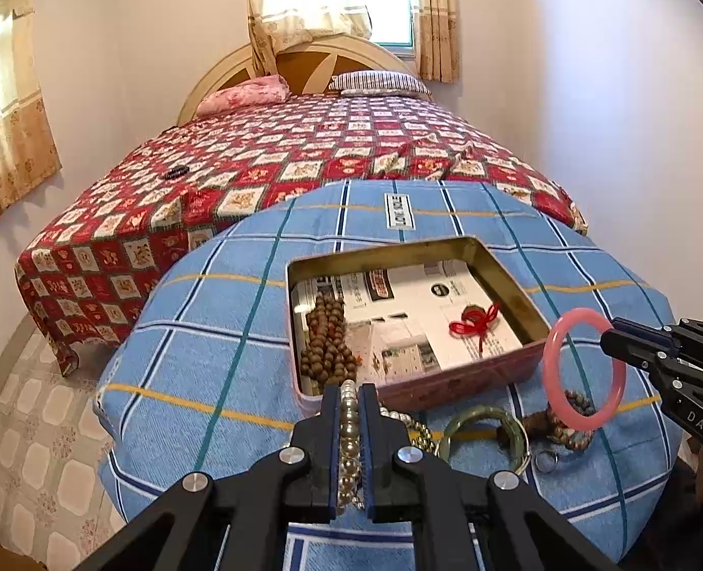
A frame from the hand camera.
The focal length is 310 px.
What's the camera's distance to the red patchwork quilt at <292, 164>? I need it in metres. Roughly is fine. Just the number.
0.62
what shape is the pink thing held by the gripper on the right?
it's a round ring with an open middle.
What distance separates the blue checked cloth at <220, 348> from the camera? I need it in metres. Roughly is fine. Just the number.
0.26
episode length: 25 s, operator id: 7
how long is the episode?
25 s
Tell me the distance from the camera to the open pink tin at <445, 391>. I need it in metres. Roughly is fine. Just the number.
0.20
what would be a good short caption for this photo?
robot grippers sorting bracelets in a bedroom
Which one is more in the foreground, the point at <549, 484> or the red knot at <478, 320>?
point at <549, 484>
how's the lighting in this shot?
bright, with daylight from the window
